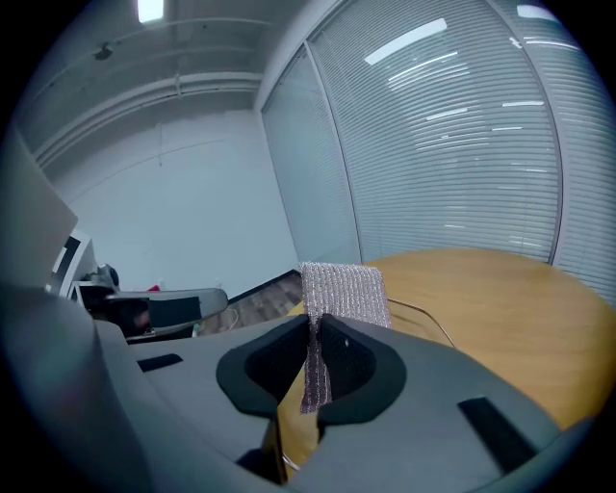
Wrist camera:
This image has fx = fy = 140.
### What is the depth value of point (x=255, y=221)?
Around 1.75 m.

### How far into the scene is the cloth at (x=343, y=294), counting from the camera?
Around 0.12 m.

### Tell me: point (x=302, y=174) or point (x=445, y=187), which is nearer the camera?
Point (x=445, y=187).

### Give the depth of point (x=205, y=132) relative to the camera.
Around 1.30 m.

